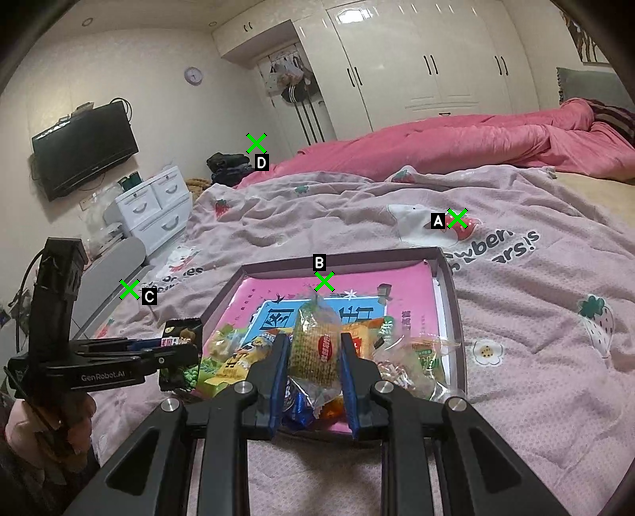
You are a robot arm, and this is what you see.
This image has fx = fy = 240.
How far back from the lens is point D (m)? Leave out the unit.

2.652

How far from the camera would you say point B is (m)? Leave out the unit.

0.336

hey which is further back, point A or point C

point C

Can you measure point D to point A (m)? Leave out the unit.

2.985

